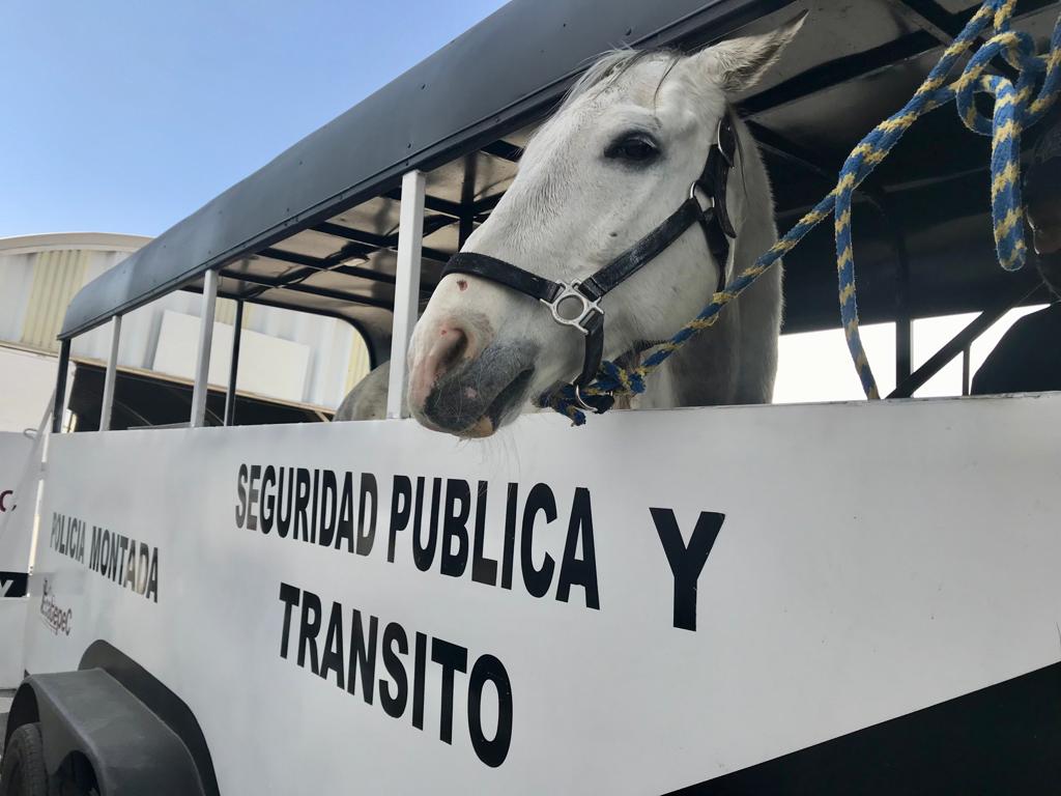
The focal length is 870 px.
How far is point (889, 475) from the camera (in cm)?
85.8
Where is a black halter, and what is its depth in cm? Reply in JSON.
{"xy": [625, 265], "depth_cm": 113.1}
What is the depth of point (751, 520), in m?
0.957
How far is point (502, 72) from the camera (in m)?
1.440
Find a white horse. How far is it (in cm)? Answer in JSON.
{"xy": [594, 224], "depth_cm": 114.8}
